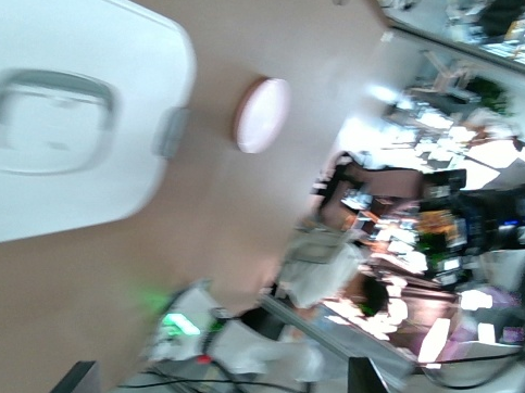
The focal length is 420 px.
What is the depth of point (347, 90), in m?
1.441
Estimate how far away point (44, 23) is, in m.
0.321
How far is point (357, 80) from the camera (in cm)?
147.8
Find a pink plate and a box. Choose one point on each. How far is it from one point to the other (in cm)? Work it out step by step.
Pink plate: at (261, 113), depth ≈ 98.2 cm
Box: at (23, 128), depth ≈ 35.1 cm
Offset across the image ≈ 26.2 cm
Depth offset = 98.2 − 35.1 = 63.1 cm
Total distance = √(offset across the image² + depth offset²) = √(26.2² + 63.1²) = 68.3 cm
